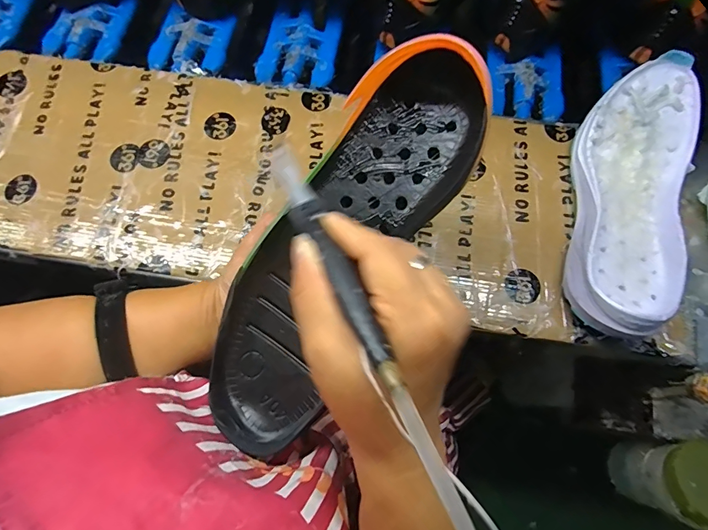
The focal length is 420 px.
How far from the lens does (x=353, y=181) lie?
284 mm

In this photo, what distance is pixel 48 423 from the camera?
186 mm

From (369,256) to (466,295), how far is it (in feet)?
0.778

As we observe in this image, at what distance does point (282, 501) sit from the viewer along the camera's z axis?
0.679ft

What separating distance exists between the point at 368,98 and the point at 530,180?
23.4 cm

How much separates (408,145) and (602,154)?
252 mm

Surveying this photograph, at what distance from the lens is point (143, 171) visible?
43.7cm

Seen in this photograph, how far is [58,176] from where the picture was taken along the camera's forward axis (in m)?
0.439

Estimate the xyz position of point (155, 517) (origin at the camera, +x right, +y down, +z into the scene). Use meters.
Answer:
(-0.081, 0.103, 0.170)

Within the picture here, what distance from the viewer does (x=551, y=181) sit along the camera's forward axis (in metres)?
0.429

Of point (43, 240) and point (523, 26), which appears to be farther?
point (523, 26)

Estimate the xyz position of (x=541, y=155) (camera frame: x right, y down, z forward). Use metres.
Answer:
(0.196, -0.114, 0.439)

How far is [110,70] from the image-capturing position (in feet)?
1.578

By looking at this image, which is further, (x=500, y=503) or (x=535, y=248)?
(x=500, y=503)

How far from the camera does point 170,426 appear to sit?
0.223 metres

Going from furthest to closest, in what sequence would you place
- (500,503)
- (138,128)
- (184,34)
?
(500,503)
(184,34)
(138,128)

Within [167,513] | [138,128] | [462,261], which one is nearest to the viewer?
[167,513]

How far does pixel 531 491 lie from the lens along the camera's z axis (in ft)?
3.426

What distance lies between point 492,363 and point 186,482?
37.67 inches

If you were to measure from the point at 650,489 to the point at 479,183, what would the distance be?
354 millimetres

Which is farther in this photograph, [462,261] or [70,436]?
[462,261]

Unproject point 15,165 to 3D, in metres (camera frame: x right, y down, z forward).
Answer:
(-0.361, -0.107, 0.445)

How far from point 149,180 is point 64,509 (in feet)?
1.136
